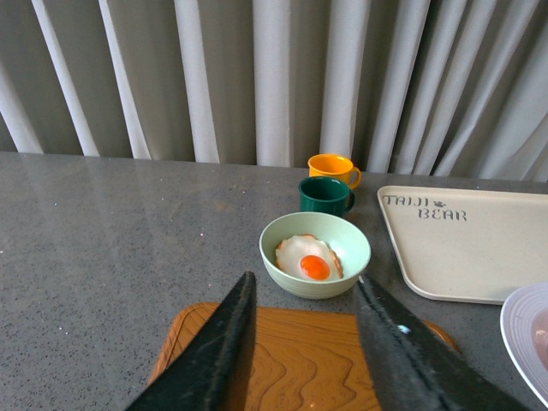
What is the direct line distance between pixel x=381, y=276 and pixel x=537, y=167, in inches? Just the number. 18.1
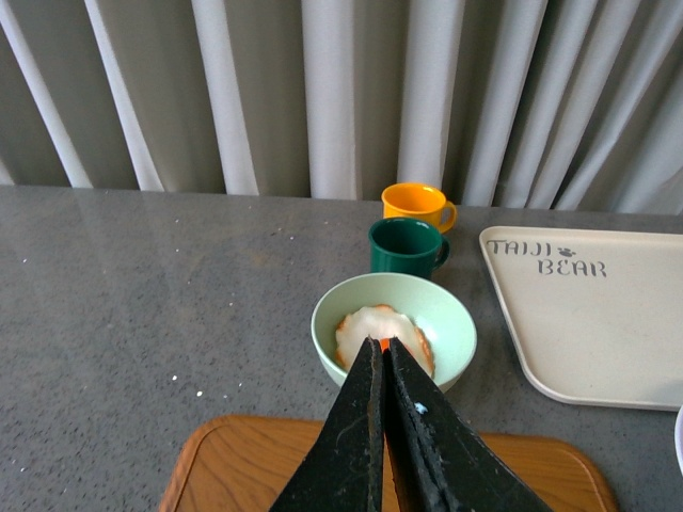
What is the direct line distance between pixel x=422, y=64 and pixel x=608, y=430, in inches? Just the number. 16.4
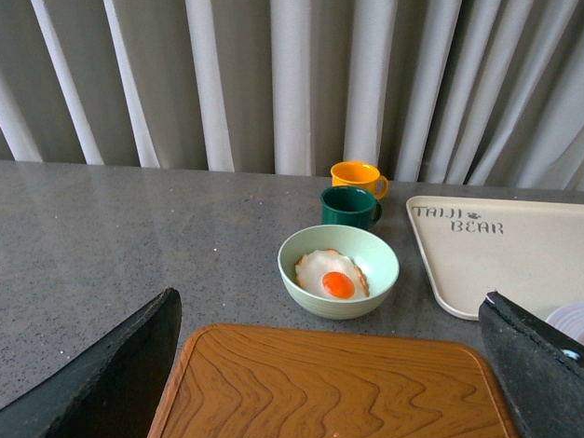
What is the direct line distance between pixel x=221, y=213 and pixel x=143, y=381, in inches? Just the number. 20.0
